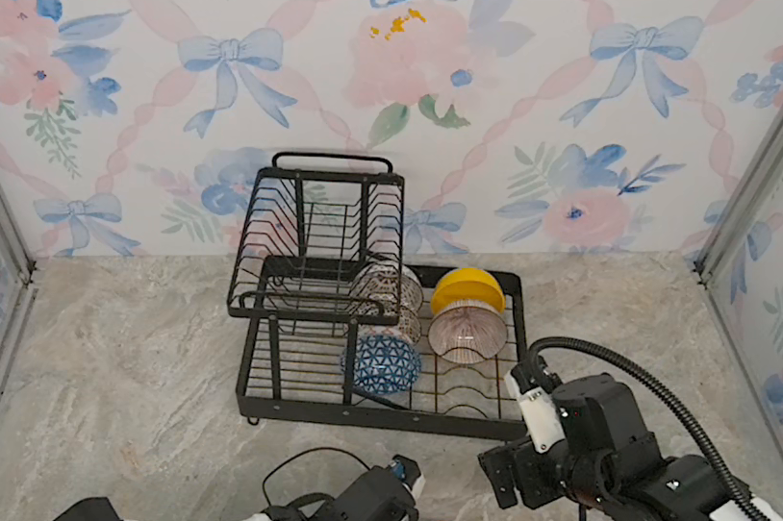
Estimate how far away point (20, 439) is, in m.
1.01
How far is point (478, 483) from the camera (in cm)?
97.1
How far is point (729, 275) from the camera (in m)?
1.22
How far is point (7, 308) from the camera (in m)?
1.23
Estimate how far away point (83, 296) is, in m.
1.19
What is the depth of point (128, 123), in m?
1.06
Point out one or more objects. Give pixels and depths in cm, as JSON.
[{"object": "orange dotted patterned bowl", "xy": [398, 316], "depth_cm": 84.3}, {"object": "pink patterned bowl", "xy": [467, 332], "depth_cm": 109.8}, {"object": "blue patterned bowl", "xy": [387, 365], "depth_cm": 105.7}, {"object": "white red patterned bowl", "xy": [395, 296], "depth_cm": 84.6}, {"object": "yellow bowl", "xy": [463, 284], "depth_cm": 107.3}, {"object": "black wire dish rack", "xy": [339, 330], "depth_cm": 88.8}]
